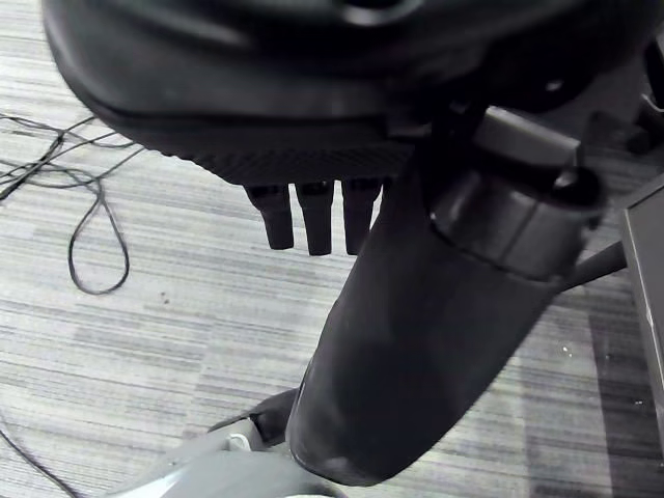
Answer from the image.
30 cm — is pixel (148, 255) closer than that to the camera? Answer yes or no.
no
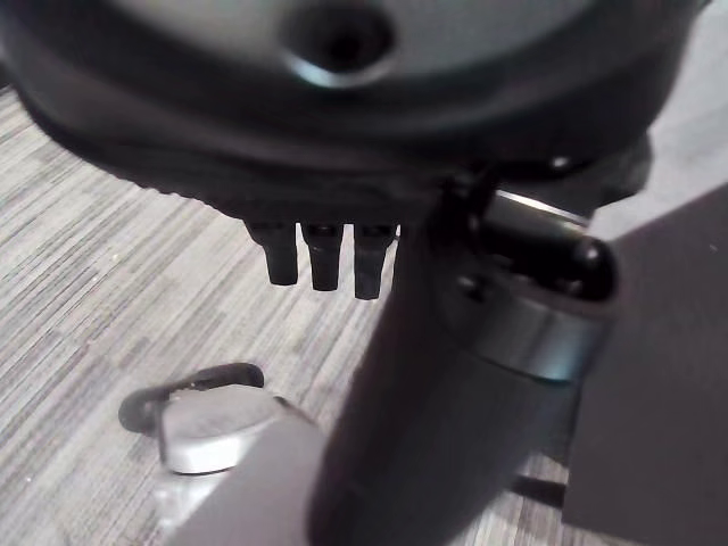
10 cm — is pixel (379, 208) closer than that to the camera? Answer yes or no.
yes
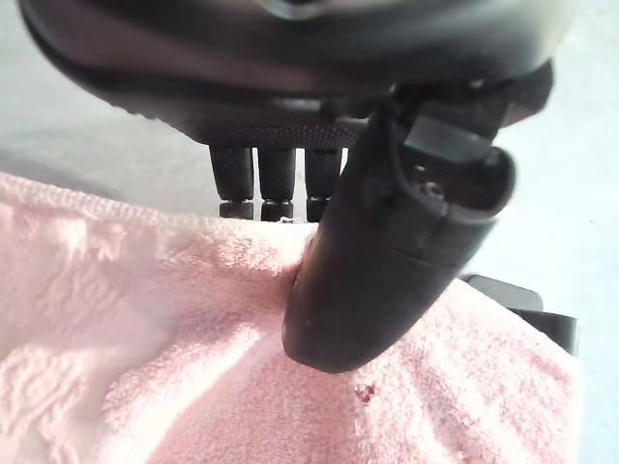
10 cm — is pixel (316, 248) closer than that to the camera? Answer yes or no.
yes
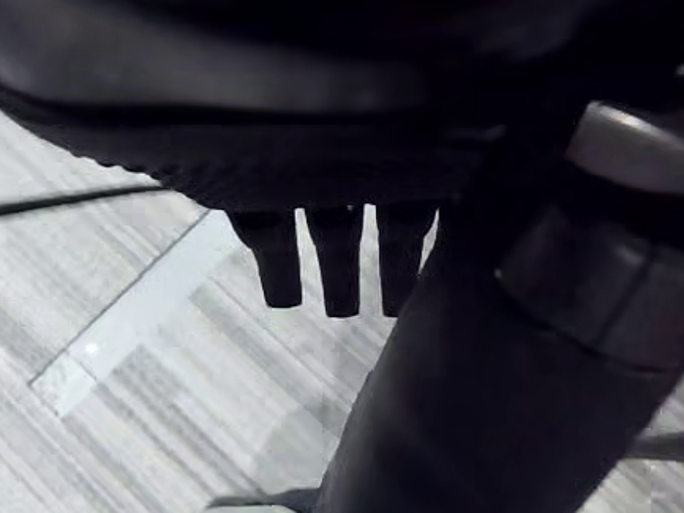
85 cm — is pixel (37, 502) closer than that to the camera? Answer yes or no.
yes
